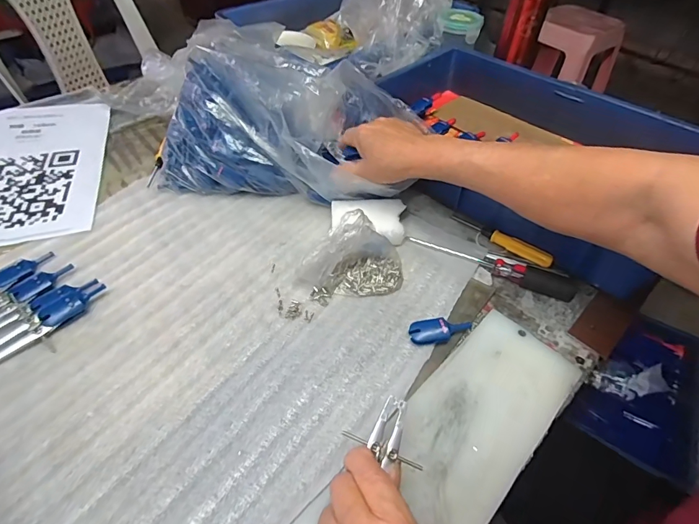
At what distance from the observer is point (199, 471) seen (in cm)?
29.3

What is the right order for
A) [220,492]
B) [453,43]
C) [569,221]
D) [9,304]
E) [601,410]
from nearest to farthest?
[220,492], [569,221], [9,304], [453,43], [601,410]

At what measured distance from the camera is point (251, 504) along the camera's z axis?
0.28 metres

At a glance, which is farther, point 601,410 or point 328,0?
point 601,410

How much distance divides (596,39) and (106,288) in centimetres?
189.7

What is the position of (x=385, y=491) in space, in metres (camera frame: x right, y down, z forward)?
(0.021, 0.133, 0.231)

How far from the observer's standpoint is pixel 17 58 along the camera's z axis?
2107mm

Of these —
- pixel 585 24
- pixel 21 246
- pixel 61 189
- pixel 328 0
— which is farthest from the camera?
pixel 585 24

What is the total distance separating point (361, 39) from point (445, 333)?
64.0 cm

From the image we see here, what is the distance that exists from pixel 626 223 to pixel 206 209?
0.43 metres

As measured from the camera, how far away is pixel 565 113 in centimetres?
59.6

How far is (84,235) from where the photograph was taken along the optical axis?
17.73 inches

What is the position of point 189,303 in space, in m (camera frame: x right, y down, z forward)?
(-0.158, 0.041, 0.392)

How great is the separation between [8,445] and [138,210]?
0.27 m

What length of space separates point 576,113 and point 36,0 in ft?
3.80

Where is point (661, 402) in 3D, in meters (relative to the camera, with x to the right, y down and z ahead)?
(0.809, 0.364, 1.031)

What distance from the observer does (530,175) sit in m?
0.32

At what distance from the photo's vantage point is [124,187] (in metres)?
0.51

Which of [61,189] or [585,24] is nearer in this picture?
[61,189]

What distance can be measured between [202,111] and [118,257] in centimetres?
19.3

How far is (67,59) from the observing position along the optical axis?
100.1cm

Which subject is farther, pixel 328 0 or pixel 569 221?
pixel 328 0

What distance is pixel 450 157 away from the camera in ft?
1.20
